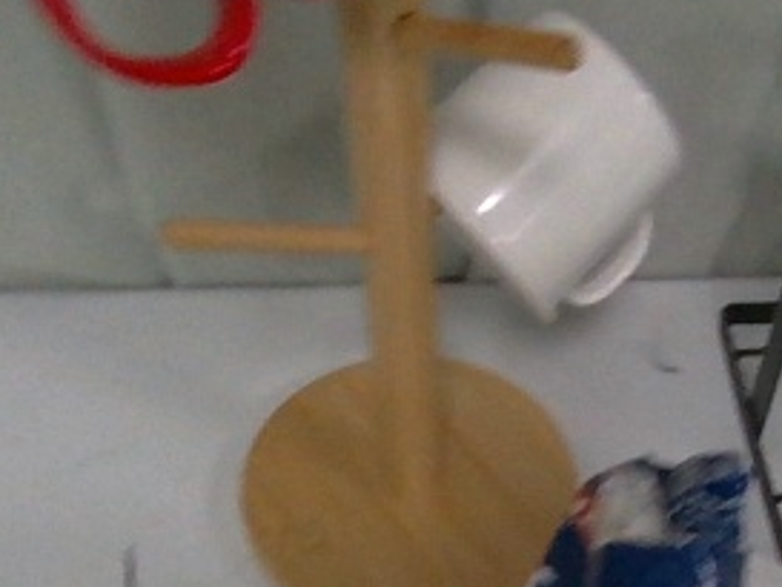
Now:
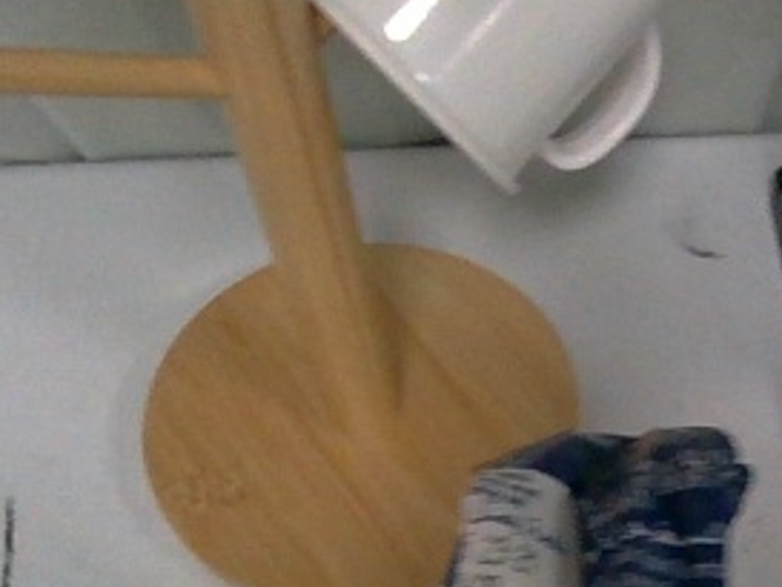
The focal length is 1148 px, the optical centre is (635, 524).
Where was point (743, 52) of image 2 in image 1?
[700, 219]
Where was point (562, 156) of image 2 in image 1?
[580, 295]
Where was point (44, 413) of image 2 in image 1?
[153, 482]
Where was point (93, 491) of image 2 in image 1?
[195, 542]
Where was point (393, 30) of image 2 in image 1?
[481, 211]
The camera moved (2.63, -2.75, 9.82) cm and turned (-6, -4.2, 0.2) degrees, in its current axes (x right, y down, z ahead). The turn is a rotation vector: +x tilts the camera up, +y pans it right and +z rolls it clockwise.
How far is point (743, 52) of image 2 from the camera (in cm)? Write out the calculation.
In image 1: (700, 219)
Lens distortion: small
Corrected for the turn = (700, 219) rotated by (6, 4.2, -0.2) degrees = (787, 83)
Shift in x = 787 − 743 = 44 px
Pixels from centre = 787 − 635 = 152 px
Depth = (focal length × move right − pixels from centre × move ahead) / shift = (1148 × 2.63 − 152 × 9.82) / 44 = (3019.24 − 1492.64) / 44 = 1526.6 / 44 = 34.7 cm
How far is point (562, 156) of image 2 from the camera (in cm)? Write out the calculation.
In image 1: (580, 295)
Lens distortion: small
Corrected for the turn = (580, 295) rotated by (6, 4.2, -0.2) degrees = (663, 167)
Shift in x = 663 − 562 = 101 px
Pixels from centre = 663 − 635 = 28 px
Depth = (focal length × move right − pixels from centre × move ahead) / shift = (1148 × 2.63 − 28 × 9.82) / 101 = (3019.24 − 274.96) / 101 = 2744.28 / 101 = 27.2 cm
